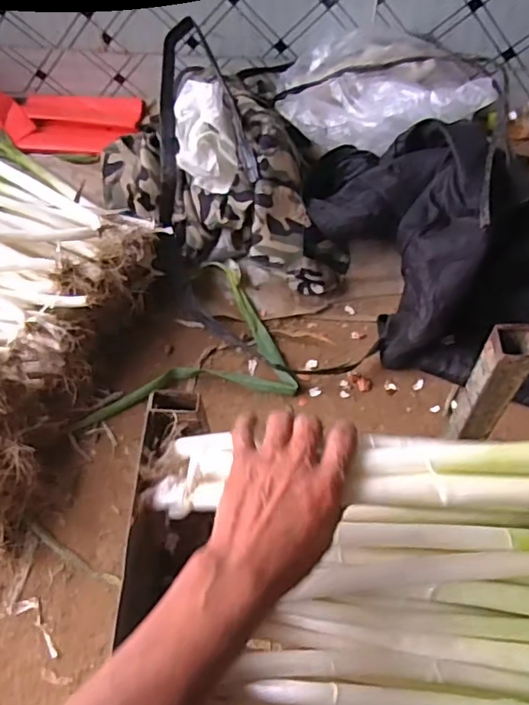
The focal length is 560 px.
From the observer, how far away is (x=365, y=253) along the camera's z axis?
3.053 ft

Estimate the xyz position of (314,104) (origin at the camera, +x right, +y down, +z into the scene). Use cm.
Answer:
(8.8, -43.4, 98.3)

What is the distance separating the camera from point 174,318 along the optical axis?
35.89 inches

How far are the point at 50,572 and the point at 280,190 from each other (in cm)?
61.4

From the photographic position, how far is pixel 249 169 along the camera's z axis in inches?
33.33

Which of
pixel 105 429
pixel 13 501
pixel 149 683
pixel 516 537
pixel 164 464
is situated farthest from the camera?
pixel 105 429

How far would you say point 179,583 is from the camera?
345 millimetres

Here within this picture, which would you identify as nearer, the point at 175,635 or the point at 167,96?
the point at 175,635

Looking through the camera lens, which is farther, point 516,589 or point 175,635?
point 516,589

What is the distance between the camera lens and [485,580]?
47.6 cm

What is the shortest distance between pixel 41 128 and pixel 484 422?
103.2cm

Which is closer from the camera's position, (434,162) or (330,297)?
(434,162)

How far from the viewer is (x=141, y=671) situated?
29.8cm

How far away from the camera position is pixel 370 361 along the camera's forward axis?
2.844 feet

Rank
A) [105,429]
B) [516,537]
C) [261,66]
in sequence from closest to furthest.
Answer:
[516,537] < [105,429] < [261,66]

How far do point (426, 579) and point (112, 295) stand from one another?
55.1cm

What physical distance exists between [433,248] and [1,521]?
25.67 inches

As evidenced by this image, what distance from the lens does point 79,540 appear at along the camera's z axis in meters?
0.722

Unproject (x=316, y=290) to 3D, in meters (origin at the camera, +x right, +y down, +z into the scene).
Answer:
(0.082, -0.097, 0.891)

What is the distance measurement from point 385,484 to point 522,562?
0.565ft

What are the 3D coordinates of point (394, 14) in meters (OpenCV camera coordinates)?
(0.223, -0.577, 0.962)

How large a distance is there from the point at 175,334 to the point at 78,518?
12.27 inches

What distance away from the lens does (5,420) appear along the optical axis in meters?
0.706
